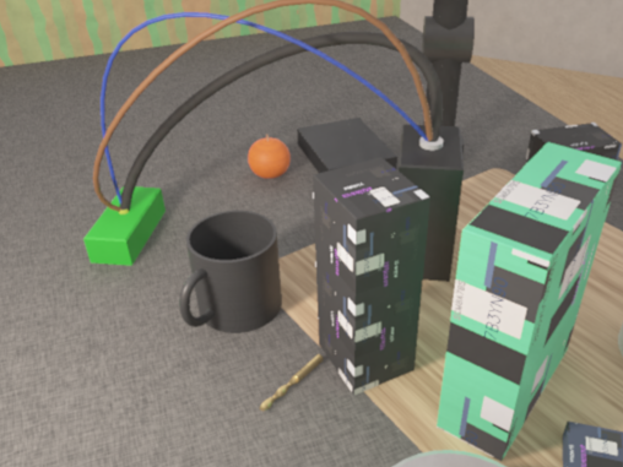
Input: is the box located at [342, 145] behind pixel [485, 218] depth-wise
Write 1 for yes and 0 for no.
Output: 1
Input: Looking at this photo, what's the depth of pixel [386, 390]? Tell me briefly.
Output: Somewhere near 23.3 in.
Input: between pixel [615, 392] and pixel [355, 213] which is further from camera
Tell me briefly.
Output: pixel [615, 392]
